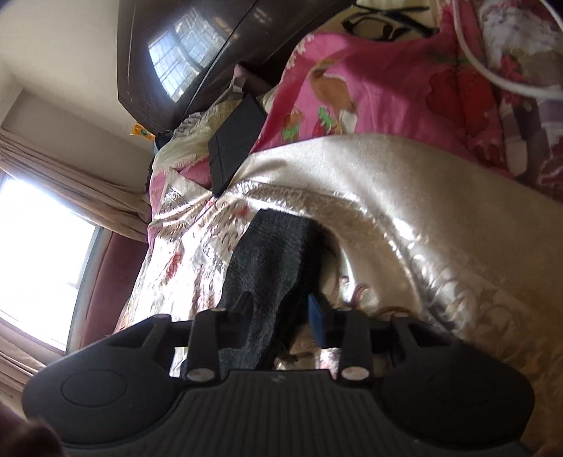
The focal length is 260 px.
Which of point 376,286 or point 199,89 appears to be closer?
point 376,286

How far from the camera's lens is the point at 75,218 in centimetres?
195.7

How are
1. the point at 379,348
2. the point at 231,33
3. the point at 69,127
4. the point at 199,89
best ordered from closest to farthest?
1. the point at 379,348
2. the point at 231,33
3. the point at 199,89
4. the point at 69,127

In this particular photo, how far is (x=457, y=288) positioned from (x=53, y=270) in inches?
112.56

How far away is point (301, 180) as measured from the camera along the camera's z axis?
0.243 meters

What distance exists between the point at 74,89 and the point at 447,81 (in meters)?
2.221

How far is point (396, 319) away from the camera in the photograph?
0.268 ft

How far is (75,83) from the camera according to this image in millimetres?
1194

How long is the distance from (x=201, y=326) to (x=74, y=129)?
267.2 cm

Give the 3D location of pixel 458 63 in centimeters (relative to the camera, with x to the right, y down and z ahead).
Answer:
(11.0, -10.6, 10.4)

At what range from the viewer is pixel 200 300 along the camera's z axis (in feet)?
1.164

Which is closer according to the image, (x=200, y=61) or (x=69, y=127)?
(x=200, y=61)

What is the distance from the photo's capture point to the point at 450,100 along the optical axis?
0.103 meters

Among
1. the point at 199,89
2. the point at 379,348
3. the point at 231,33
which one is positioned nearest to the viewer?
the point at 379,348

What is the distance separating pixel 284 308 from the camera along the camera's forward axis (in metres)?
0.160

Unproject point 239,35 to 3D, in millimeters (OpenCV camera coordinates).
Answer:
(-85, -457, 460)

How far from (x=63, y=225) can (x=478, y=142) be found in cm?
279.8

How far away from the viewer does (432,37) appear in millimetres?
111

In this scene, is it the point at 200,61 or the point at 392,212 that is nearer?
the point at 392,212

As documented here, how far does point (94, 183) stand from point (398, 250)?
2396 mm

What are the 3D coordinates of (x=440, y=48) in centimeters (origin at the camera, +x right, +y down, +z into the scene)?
(10.3, -11.9, 10.8)

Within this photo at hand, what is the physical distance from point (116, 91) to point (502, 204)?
1.853 meters

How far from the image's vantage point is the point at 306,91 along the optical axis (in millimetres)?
223
